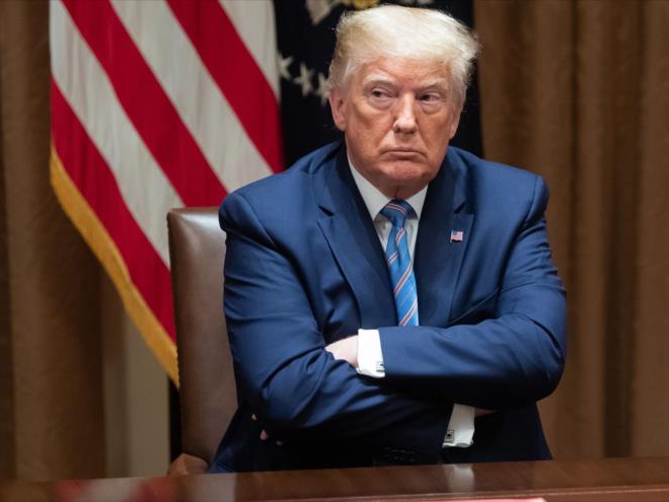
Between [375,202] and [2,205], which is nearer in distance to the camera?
[375,202]

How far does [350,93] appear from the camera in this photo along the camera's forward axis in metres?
4.82

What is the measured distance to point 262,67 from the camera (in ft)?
21.3

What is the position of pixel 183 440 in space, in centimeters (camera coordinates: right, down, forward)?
(-35, 44, 504)

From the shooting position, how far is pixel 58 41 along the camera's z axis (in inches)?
248

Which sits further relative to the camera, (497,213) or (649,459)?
(497,213)

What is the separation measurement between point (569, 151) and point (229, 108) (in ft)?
4.20

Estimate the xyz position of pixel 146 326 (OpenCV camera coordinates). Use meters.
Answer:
(-0.56, 0.22, 6.45)

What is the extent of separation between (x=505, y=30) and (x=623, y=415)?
1491mm

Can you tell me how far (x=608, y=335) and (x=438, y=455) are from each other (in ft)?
11.1

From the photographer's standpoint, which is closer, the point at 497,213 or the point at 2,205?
the point at 497,213

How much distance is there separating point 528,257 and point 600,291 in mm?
2483

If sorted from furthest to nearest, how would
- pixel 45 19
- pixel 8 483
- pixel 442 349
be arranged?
1. pixel 45 19
2. pixel 442 349
3. pixel 8 483

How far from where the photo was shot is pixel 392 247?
4800mm

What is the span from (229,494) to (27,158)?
3.71 meters

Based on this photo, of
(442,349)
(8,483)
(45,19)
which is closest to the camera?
(8,483)

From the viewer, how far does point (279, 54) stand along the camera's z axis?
6627 millimetres

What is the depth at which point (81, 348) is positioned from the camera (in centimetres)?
718

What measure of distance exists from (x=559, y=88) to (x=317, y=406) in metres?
3.10

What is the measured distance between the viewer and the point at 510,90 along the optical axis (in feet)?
23.7

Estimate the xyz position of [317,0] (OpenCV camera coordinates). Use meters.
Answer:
(-0.05, -0.76, 6.61)

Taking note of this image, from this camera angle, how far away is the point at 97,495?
3.31 meters

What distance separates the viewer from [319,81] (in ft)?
21.7
